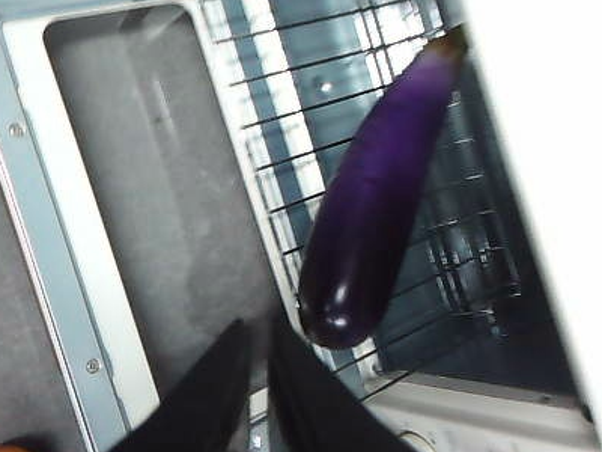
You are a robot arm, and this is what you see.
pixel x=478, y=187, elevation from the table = 2.3 inches.
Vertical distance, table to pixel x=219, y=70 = 1.0 inches.
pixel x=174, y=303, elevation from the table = 0.0 inches.
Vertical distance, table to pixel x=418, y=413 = 3.4 inches.
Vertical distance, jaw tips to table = 10.6 inches.
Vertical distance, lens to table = 14.9 inches.
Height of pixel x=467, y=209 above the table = 2.1 inches.
